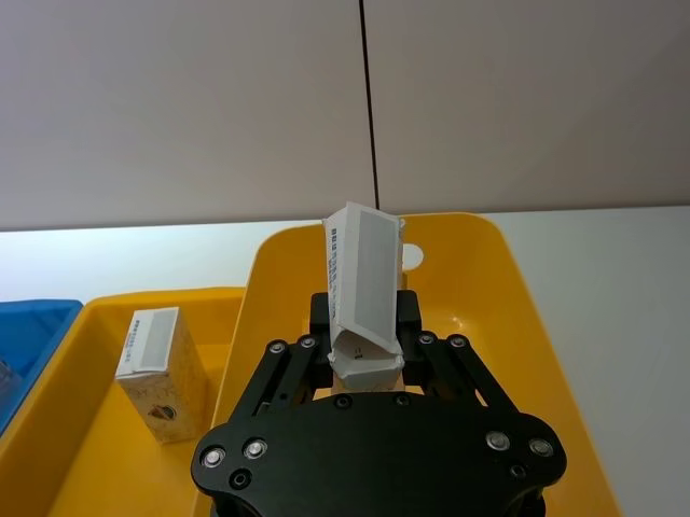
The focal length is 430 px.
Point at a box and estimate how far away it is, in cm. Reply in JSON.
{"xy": [162, 376], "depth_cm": 29.2}
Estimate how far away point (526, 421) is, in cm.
11.4
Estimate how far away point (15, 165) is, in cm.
55.2
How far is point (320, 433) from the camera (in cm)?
11.0
